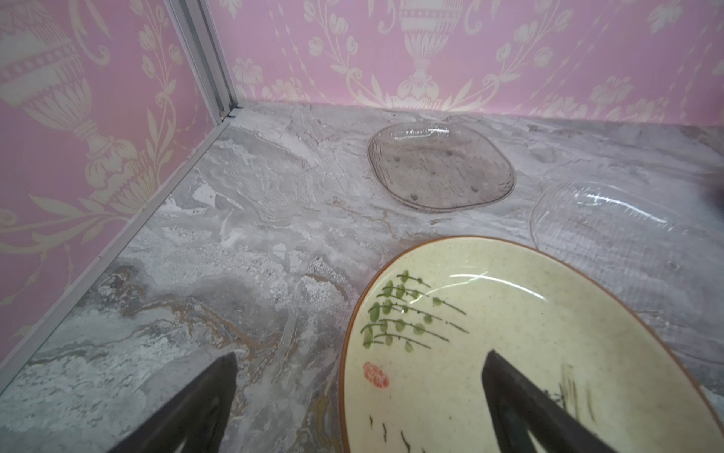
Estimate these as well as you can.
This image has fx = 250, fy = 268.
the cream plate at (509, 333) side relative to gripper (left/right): right
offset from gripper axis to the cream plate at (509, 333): 10 centimetres to the right, then 5 centimetres down
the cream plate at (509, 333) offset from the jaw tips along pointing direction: 6 centimetres
